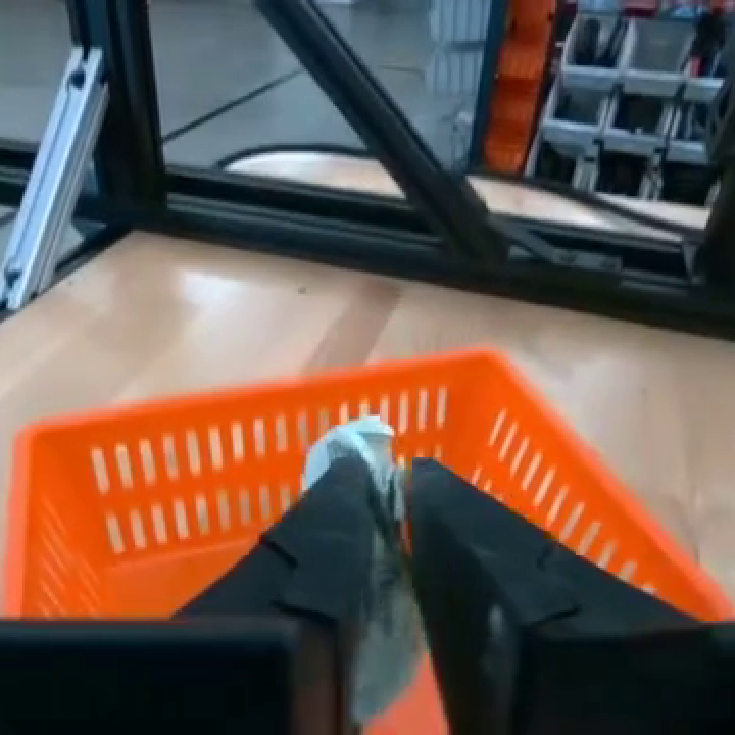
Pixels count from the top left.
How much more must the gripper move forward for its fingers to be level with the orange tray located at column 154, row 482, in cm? Around 8.2 cm
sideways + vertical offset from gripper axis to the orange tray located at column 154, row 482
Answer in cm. 6.1 cm to the left / 4.7 cm down
